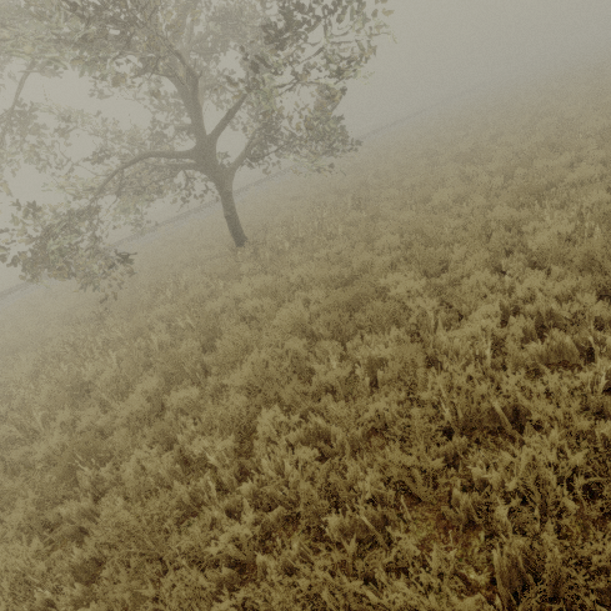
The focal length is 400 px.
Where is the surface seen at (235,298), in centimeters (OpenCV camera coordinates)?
(-166, -20, 975)

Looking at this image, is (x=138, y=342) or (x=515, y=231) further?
(x=138, y=342)

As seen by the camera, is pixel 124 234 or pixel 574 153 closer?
pixel 574 153

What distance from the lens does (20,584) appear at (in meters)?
4.15

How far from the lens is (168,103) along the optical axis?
1496 centimetres

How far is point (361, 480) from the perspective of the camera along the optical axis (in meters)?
3.75

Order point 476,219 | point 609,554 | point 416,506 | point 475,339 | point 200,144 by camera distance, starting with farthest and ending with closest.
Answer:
point 200,144 → point 476,219 → point 475,339 → point 416,506 → point 609,554

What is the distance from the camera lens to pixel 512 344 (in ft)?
14.5

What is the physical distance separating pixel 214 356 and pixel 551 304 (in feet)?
17.2

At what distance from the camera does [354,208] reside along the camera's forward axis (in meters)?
12.7

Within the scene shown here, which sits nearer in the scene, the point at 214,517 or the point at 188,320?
the point at 214,517

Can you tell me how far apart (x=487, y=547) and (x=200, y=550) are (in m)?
2.46

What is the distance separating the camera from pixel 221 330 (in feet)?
26.9

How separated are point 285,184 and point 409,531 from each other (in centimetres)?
2413

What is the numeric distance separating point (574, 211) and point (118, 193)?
474 inches

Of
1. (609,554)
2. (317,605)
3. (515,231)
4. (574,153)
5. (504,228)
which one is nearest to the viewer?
(609,554)

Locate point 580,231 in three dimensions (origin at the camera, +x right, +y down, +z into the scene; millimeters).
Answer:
(4487, -1208, 6256)

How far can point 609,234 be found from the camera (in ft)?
18.9

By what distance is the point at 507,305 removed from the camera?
5234 millimetres

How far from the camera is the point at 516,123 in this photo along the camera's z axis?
55.0 ft

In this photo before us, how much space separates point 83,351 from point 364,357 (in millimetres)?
6234

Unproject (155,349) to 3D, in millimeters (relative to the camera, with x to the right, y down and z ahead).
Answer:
(-2967, 858, 8168)
